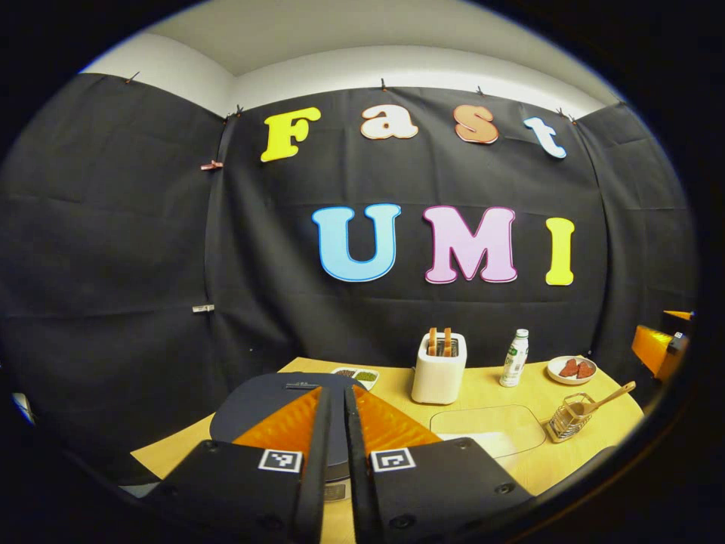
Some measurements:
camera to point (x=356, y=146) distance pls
About 86.1 centimeters.

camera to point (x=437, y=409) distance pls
About 51.2 centimeters.

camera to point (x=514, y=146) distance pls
About 70.3 centimeters.

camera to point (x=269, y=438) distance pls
About 7.5 centimeters.

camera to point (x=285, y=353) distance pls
About 92.1 centimeters.

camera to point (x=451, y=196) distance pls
About 80.8 centimeters.

